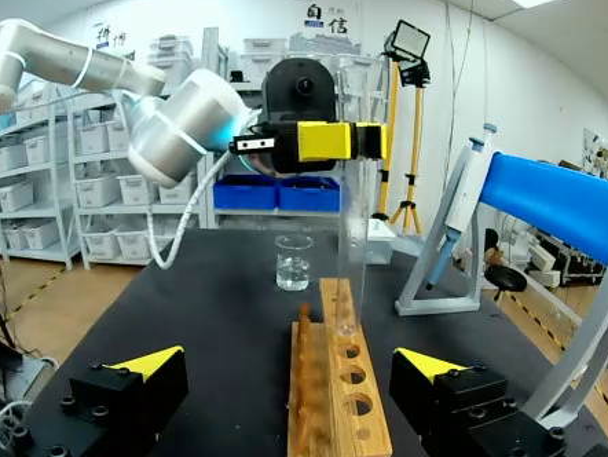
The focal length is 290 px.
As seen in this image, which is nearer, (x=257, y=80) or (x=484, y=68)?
(x=257, y=80)

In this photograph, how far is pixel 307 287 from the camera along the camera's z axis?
0.508m

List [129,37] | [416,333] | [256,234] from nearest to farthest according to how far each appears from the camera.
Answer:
[416,333], [256,234], [129,37]

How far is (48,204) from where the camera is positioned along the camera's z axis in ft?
6.852

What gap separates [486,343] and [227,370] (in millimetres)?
370

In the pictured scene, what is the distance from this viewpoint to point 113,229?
2110mm

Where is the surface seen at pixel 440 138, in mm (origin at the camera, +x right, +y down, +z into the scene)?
(1244, -835, 2354)

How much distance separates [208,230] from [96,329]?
1.550 ft

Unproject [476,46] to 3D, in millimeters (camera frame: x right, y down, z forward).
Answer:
(1714, -1834, 2075)

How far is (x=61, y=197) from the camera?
210.2 centimetres

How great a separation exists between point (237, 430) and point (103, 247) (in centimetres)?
226.9

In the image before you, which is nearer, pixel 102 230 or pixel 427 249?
pixel 427 249

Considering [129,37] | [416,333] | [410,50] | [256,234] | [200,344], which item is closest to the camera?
[200,344]

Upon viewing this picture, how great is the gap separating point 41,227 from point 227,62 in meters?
2.308

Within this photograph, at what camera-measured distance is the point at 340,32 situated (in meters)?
2.049

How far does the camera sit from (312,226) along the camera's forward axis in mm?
2333

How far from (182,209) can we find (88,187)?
2.707ft

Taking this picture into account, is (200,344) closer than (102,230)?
Yes

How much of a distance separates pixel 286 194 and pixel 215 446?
1702 millimetres

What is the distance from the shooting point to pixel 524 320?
1.634 m

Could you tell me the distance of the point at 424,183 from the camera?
2.476 meters

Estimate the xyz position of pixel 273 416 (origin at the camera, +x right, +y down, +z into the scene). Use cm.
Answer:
(-2.9, 18.6, 24.4)

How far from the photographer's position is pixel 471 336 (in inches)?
14.54
